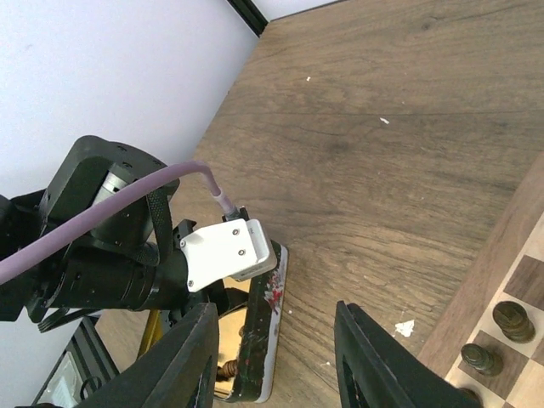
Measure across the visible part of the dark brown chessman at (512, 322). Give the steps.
True size ≈ 1.7 cm
Edges: (502, 330), (526, 313)
Size in pixels = √((526 − 502)² + (330 − 313)²) = 29 px
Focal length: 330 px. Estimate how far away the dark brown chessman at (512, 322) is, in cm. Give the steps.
Distance = focal length × true size / size in pixels = 330 × 1.7 / 29 = 19.3 cm
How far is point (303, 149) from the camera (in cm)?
46.4
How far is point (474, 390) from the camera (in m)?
0.217
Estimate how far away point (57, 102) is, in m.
0.557
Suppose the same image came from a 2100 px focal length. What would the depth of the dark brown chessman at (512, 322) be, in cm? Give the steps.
Distance = focal length × true size / size in pixels = 2100 × 1.7 / 29 = 123.1 cm
